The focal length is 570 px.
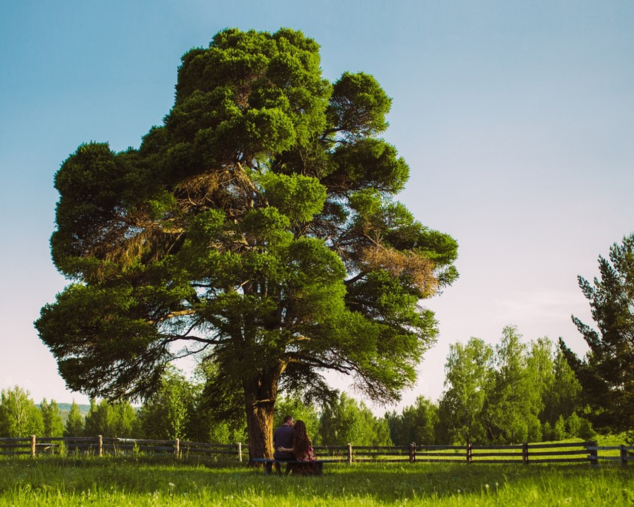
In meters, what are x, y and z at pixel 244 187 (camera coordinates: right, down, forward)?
(-2.92, -2.64, 22.84)

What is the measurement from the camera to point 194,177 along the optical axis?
2158 centimetres

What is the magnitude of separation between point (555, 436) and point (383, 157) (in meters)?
51.9

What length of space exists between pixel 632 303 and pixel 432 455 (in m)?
13.4

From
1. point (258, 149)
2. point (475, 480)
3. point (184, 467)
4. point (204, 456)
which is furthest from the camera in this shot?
point (204, 456)

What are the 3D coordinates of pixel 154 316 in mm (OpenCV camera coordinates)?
(-6377, 2483, 22297)

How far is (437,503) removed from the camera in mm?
6492

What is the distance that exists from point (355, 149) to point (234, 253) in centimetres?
800

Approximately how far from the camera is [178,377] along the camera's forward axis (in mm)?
45594

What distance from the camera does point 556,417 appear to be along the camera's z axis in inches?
2790

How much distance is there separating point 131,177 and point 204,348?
7202mm

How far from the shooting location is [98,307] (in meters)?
20.4

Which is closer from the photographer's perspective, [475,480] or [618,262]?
[475,480]

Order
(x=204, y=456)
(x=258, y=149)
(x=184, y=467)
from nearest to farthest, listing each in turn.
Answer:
(x=184, y=467) < (x=258, y=149) < (x=204, y=456)

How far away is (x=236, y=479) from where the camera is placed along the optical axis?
11.5 m

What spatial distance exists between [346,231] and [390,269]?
2.90m

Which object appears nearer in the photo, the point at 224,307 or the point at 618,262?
the point at 224,307

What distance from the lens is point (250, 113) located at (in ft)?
65.6

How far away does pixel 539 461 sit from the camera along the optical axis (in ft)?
87.7

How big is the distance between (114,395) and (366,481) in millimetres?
14376

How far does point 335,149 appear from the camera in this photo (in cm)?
2527

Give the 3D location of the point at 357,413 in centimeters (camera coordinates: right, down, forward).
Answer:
(494, 1935, 6850)

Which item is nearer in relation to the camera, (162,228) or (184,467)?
(184,467)
